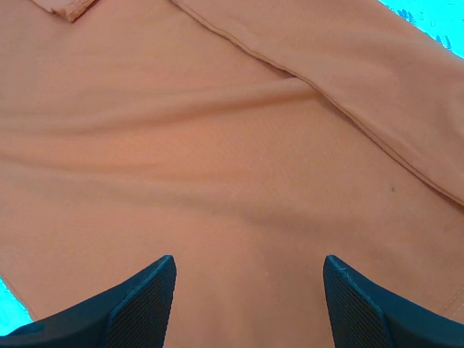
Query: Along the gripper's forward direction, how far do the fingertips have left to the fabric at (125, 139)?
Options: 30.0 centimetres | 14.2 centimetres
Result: 14.2 centimetres
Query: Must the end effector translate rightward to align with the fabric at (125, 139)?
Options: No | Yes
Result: No
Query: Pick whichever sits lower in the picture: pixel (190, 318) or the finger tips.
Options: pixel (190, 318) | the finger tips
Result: pixel (190, 318)
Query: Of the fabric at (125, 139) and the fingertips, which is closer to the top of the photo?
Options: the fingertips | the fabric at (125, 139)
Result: the fabric at (125, 139)
